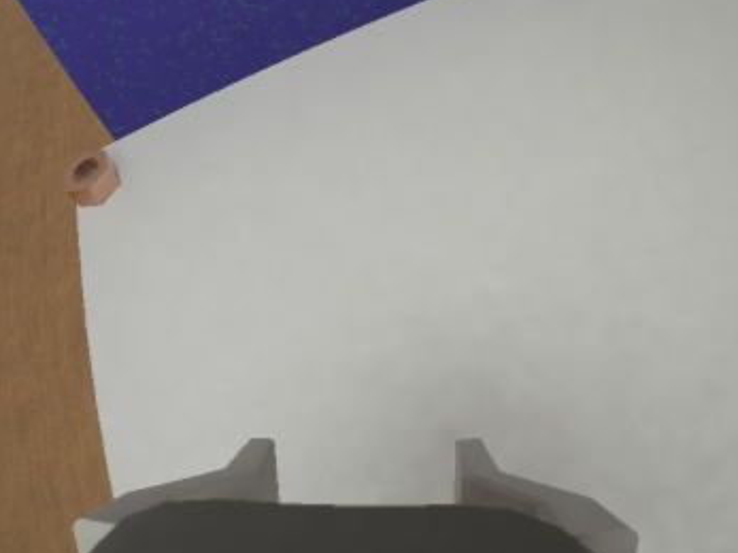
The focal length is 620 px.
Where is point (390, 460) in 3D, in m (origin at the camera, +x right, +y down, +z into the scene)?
(0.008, 0.076, 0.250)

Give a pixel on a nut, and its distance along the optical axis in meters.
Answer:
[98,183], 0.357 meters

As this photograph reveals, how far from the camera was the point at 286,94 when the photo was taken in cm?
37.8

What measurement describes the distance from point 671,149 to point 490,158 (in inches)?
3.80

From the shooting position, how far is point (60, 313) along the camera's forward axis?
49.44 inches

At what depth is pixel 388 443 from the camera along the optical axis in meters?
0.254

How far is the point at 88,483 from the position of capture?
1037 mm

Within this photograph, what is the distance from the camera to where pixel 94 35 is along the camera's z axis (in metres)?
0.456

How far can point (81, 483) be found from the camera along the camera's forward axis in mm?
1039

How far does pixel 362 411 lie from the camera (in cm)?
26.3

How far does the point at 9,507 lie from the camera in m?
1.040

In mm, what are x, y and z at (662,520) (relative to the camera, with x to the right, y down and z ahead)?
(110, 97, 210)
